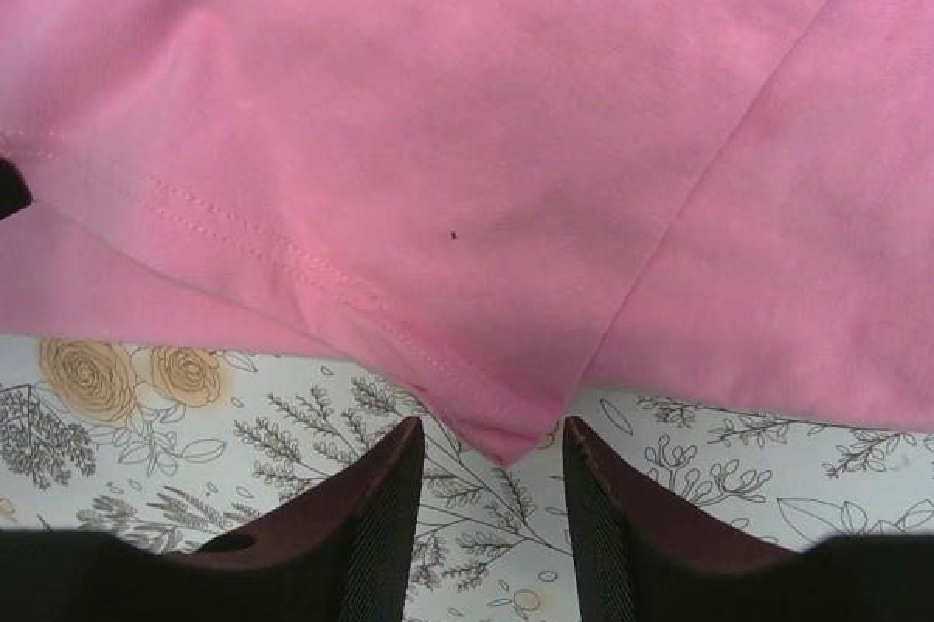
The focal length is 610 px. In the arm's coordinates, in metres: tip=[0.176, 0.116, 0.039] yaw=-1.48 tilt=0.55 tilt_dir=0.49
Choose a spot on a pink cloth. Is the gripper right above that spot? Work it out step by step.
Pink cloth: pixel (464, 160)
Going straight down, the gripper lands at: (510, 394)
Gap right in the picture ≈ -0.012 m
Gap up in the picture ≈ 0.062 m
Picture right, in the arm's axes = (cos(yaw), sin(yaw)) = (cos(-1.48), sin(-1.48)) = (0.091, -0.996)
Picture up, in the arm's axes = (-sin(yaw), cos(yaw)) = (0.996, 0.091)
Move = gap right × picture right + gap up × picture up = -0.012 × (0.091, -0.996) + 0.062 × (0.996, 0.091) = (0.061, 0.018) m
Target = tip + move = (0.176, 0.116) + (0.061, 0.018) = (0.237, 0.134) m
Length of the move = √(0.061² + 0.018²) = 0.064 m
Lined up (within 0.02 m)? 0.064 ≥ 0.02, so no
